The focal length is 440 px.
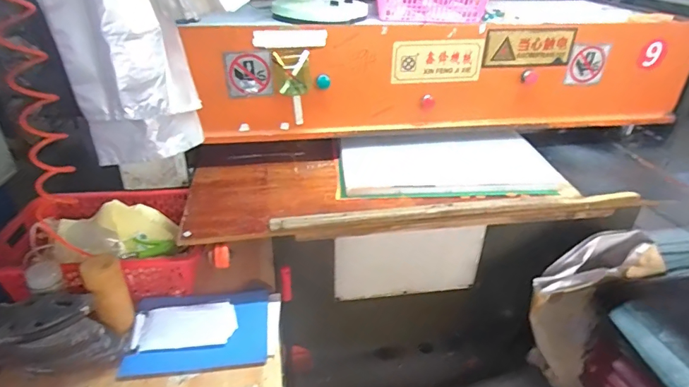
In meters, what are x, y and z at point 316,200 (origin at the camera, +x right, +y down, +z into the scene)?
(-0.075, 0.018, 1.177)

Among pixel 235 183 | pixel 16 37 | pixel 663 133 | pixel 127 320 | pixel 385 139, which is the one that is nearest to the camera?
pixel 16 37

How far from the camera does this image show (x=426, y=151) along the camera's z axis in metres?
1.375

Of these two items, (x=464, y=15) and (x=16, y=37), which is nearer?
(x=16, y=37)

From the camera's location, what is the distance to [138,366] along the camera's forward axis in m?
0.960

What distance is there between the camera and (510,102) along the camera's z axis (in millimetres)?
1357

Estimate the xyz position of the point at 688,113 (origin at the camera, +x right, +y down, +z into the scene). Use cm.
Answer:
(115.1, -26.8, 146.3)

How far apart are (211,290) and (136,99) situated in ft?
1.884

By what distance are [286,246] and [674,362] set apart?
3.748ft

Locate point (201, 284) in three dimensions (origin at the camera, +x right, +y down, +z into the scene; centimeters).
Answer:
(-37.8, 24.0, 115.7)

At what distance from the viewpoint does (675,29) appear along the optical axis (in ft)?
4.204

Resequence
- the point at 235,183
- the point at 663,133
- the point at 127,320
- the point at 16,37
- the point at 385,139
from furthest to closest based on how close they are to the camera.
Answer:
the point at 663,133, the point at 385,139, the point at 235,183, the point at 127,320, the point at 16,37

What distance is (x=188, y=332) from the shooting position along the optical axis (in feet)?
3.400

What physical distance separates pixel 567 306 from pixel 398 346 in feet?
2.270

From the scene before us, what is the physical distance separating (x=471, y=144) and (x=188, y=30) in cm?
86.6

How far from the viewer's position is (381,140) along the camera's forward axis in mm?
1381

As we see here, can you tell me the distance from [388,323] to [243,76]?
3.795 ft

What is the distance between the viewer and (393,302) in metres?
1.783

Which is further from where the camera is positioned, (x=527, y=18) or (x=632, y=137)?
(x=632, y=137)

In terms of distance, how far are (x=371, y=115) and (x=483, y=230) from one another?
62.0 cm

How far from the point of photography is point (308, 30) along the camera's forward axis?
1140 millimetres

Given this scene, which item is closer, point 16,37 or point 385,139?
point 16,37

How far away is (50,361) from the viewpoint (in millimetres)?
877
